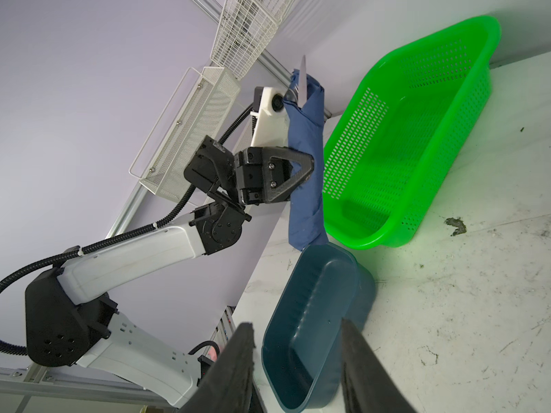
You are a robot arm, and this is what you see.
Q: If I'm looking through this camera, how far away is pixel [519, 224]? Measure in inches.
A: 10.1 inches
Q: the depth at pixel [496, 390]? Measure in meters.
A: 0.222 meters
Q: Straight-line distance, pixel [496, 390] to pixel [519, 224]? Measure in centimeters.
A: 17.3 centimeters
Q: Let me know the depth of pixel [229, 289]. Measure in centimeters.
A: 81.9 centimeters
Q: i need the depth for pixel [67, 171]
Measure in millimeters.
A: 606 millimeters
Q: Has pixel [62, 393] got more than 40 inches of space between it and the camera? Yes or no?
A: no
